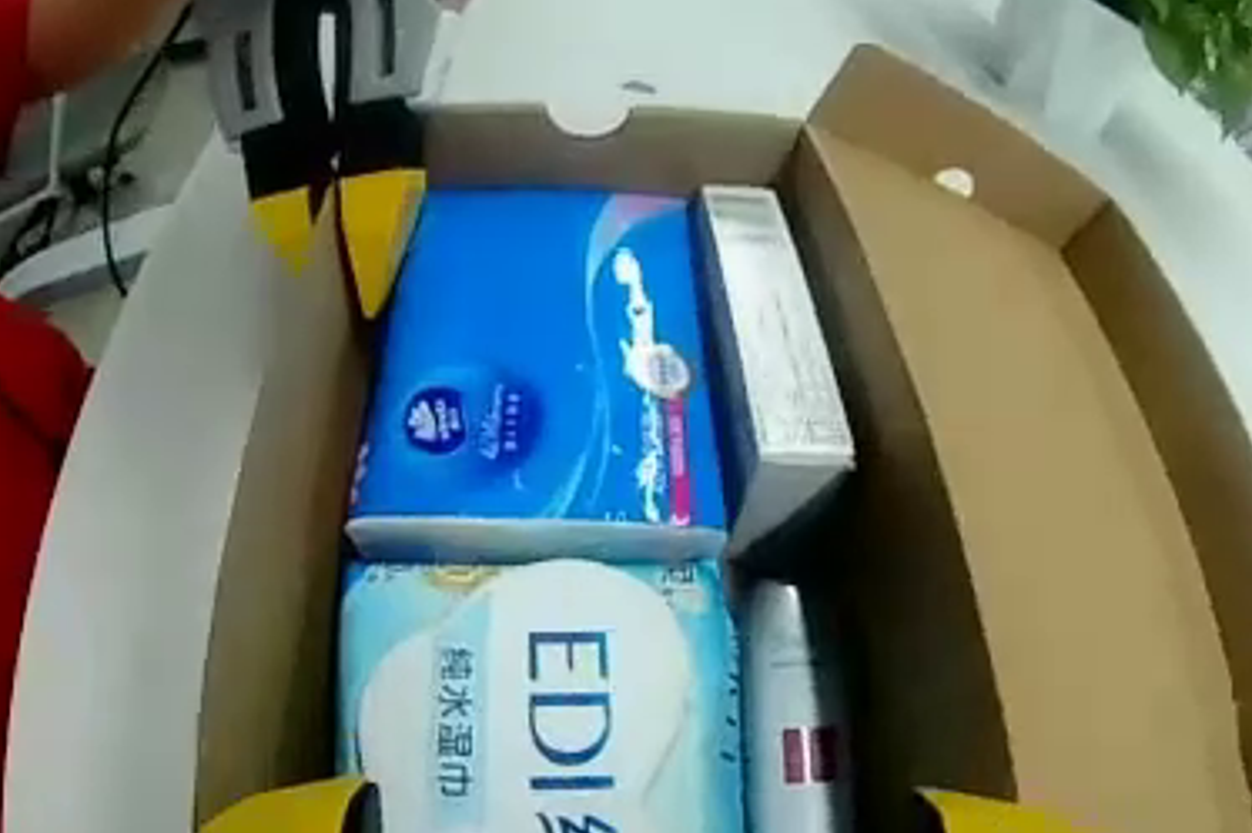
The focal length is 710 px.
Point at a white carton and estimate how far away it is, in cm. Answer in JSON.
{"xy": [781, 413], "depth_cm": 18.7}
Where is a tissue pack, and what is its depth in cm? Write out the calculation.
Pixel: (543, 403)
Edges: (379, 374), (704, 374)
Span in the image = 704 - 379 = 325 px
Actual span: about 9.3 cm
Distance = focal length * actual span / span in the image = 710 * 9.3 / 325 = 20.3 cm
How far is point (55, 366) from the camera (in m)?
0.265
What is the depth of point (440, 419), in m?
0.181
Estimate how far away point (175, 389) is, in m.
0.251
